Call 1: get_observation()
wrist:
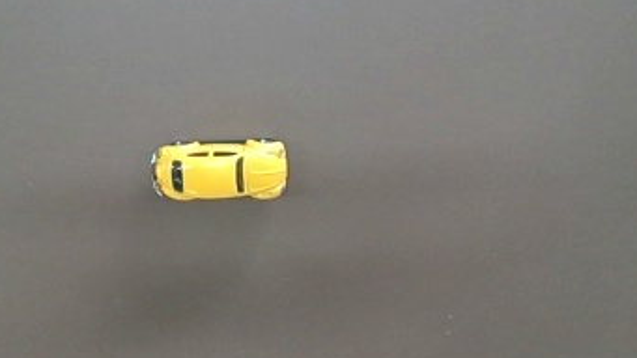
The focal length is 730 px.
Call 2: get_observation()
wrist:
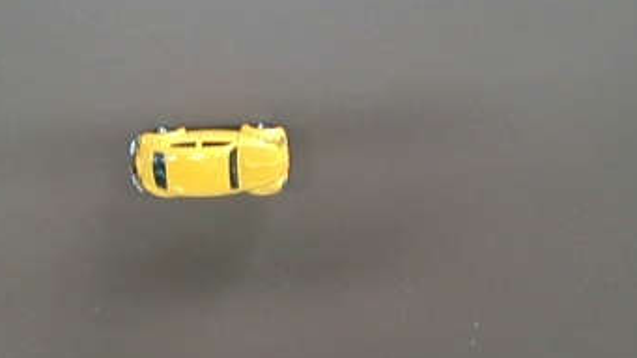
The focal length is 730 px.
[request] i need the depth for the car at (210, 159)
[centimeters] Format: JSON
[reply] {"answer_cm": 48.2}
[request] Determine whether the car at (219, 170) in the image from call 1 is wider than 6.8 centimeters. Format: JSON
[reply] {"answer": false}
